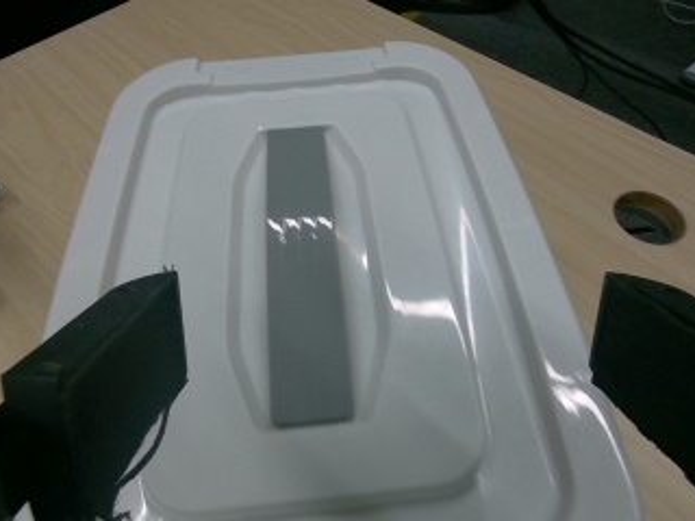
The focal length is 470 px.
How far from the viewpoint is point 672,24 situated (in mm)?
1614

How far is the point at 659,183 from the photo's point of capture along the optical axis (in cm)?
35.9

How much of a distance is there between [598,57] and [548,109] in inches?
54.36

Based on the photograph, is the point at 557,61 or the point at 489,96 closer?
the point at 489,96

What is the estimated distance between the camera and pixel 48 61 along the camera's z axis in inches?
18.14

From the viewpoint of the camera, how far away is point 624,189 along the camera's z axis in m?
0.355

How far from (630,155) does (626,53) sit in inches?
57.69

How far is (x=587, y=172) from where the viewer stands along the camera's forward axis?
1.201ft

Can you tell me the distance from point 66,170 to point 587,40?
1711 millimetres

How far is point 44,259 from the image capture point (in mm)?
330

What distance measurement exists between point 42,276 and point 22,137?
15.5 centimetres

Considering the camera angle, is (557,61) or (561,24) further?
(561,24)

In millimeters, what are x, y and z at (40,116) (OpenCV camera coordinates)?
(-272, -128, 415)

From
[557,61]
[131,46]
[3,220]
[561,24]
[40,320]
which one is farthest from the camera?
[561,24]

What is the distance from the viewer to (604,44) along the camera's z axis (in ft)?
5.099

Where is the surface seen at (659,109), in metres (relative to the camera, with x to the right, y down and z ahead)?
(0.913, -0.443, 1.374)

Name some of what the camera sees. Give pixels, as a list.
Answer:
- grey strip [307, 270]
- lid [157, 218]

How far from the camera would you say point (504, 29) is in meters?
1.604
